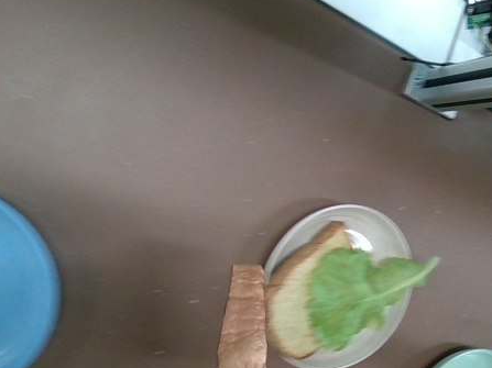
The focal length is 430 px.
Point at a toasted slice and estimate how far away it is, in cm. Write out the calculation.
Pixel: (291, 334)
Opposite edges: (282, 351), (319, 232)
Apparent size = √((319 − 282)² + (351 − 232)²) = 125 px
True size ≈ 14.0 cm
Depth = focal length × true size / apparent size = 430 × 14.0 / 125 = 48.2 cm
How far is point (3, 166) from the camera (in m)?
0.362
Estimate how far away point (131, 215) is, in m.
0.411
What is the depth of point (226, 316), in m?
0.188
